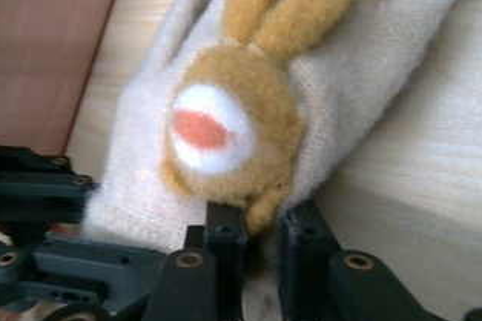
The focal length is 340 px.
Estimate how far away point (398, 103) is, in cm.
9.9
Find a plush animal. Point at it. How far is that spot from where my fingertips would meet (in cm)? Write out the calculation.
Where the fingertips would meet: at (247, 202), depth ≈ 11.2 cm
Plush animal: at (235, 125), depth ≈ 8.6 cm
Ahead = object depth − fingertip depth = 8.6 − 11.2 = -2.6 cm
Right of the fingertips ≈ -0.5 cm
Down from the fingertips ≈ -2.1 cm
Distance = √(ahead² + right² + down²) = √((-2.6)² + (-0.5)² + (-2.1)²) = 3.4 cm
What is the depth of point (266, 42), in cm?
8.6
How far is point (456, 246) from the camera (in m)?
0.082
